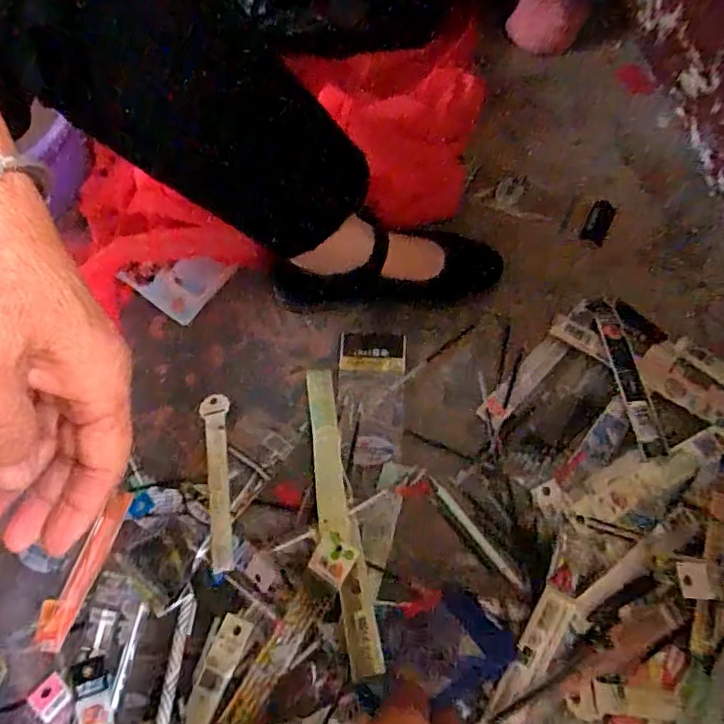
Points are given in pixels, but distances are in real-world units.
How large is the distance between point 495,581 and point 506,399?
0.171 meters

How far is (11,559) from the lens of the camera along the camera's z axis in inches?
19.51

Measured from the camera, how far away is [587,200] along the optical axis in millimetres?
677

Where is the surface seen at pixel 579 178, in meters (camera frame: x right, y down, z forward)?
(0.273, -0.230, 0.694)

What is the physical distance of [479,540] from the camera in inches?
19.06

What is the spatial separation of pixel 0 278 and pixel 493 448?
437mm

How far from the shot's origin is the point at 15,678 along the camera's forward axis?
1.472 feet

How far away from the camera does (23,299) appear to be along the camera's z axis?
0.551ft

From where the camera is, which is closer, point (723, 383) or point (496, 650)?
point (496, 650)

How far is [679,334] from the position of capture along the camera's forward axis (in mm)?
573

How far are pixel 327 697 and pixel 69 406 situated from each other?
1.109 ft

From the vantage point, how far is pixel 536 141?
72.9 cm

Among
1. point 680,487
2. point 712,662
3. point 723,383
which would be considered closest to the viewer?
point 712,662

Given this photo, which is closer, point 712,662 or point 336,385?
point 712,662

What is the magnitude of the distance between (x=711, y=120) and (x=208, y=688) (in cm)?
80.5

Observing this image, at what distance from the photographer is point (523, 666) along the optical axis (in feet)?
1.378

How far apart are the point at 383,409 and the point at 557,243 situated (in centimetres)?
29.6

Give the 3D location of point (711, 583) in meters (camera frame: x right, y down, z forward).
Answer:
(0.268, 0.170, 0.424)

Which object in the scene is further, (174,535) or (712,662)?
(174,535)

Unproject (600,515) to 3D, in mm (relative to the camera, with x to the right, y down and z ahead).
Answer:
(206, 133, 478)

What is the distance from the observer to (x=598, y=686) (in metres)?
0.412

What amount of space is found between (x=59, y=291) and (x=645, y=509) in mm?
479

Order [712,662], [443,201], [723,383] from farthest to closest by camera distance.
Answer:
[443,201] > [723,383] > [712,662]
